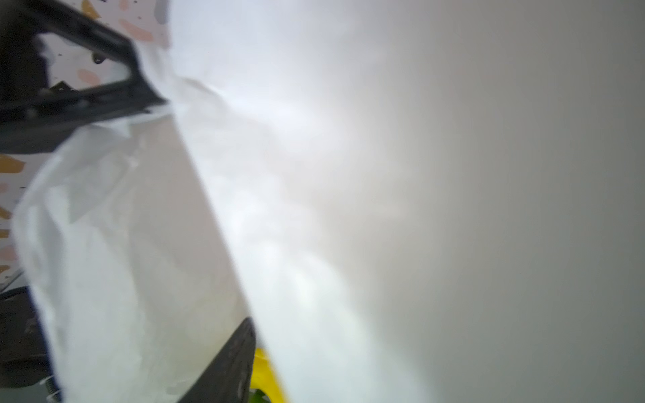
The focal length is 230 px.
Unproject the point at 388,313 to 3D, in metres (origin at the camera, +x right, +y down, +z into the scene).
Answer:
(0.046, 0.070, 0.146)

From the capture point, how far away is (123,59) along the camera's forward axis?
90 millimetres

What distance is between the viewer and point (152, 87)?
0.096m

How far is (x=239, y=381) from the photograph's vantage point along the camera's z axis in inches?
3.00

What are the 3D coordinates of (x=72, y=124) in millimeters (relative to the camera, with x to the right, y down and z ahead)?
(-95, -27, 87)

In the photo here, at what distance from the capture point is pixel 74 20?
8.4cm

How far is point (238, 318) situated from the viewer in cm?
24.1

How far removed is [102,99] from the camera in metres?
0.089

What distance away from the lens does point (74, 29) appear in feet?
0.278

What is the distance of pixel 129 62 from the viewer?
9.1cm

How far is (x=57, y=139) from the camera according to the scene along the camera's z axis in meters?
0.098

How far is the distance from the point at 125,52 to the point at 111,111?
23mm

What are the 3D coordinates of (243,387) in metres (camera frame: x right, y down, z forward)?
(-0.027, 0.063, 0.080)
